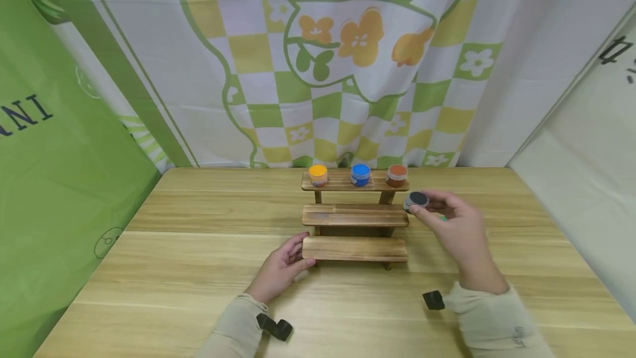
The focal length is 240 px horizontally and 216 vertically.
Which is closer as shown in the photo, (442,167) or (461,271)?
(461,271)

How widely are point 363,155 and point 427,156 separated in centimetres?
17.5

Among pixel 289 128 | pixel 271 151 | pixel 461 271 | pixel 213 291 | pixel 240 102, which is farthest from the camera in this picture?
pixel 271 151

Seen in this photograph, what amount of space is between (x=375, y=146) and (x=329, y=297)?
40.3cm

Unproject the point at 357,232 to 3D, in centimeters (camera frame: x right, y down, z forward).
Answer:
(8.6, 11.8, 47.8)

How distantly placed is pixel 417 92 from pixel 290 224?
0.43 meters

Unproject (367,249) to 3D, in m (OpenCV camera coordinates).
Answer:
(0.103, 0.149, 0.459)

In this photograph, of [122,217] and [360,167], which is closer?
[360,167]

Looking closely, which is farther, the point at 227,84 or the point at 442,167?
the point at 442,167

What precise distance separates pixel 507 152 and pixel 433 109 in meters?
0.27

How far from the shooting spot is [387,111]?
520mm

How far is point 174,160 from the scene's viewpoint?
0.75m

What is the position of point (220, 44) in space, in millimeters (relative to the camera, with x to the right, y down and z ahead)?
(-172, -273, 441)

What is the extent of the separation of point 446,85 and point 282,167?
468mm

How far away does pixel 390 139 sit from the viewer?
0.60 m

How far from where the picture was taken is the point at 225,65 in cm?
46.6

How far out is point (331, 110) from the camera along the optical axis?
0.56 meters

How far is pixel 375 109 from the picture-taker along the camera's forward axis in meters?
0.52

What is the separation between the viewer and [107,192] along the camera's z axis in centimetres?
56.8

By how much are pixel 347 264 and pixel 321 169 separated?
0.23 m

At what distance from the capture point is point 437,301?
1.183 ft

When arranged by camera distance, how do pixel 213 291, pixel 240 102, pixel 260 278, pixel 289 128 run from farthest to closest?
pixel 289 128 → pixel 240 102 → pixel 213 291 → pixel 260 278

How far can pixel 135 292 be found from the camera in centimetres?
47.8
